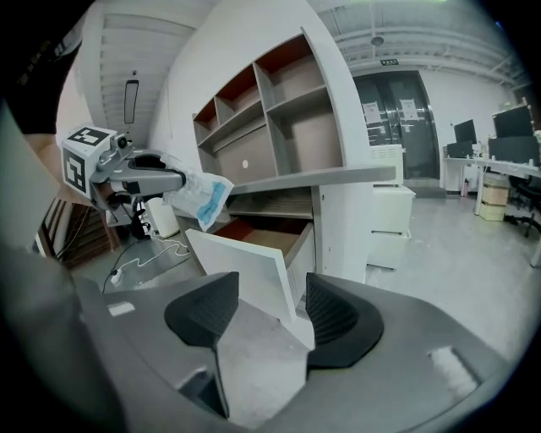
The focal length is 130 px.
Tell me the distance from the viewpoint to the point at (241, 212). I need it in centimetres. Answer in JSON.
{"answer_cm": 27.5}
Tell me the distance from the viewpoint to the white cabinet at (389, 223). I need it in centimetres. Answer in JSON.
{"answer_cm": 62.2}
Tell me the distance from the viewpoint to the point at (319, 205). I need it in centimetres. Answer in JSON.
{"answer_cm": 17.5}
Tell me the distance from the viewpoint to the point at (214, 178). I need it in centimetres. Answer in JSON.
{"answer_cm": 15.7}
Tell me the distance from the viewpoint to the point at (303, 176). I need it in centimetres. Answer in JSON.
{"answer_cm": 12.8}
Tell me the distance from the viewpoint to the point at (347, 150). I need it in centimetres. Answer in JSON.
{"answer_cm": 35.1}
